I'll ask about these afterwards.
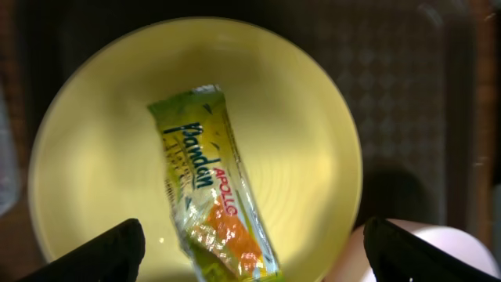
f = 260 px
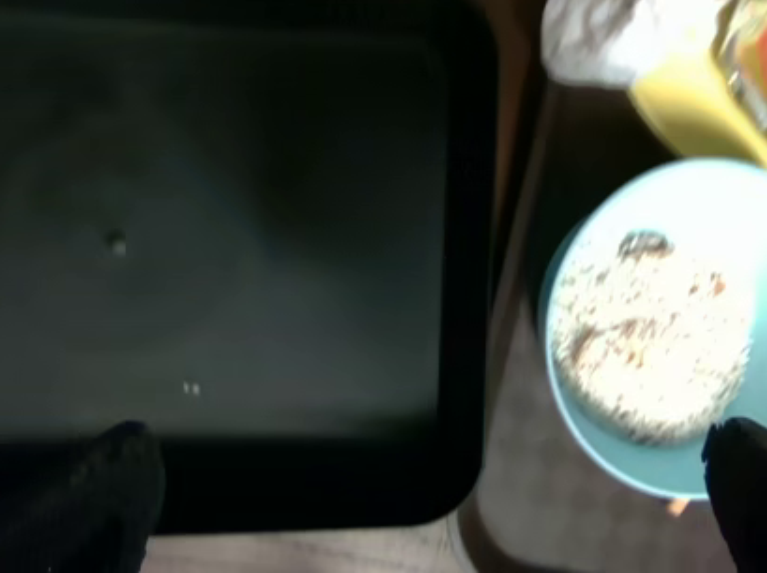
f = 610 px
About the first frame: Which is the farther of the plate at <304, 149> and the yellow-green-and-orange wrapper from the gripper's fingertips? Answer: The plate.
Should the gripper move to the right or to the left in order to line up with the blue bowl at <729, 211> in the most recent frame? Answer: Right.
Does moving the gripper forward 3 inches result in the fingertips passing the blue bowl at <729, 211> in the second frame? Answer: Nope.
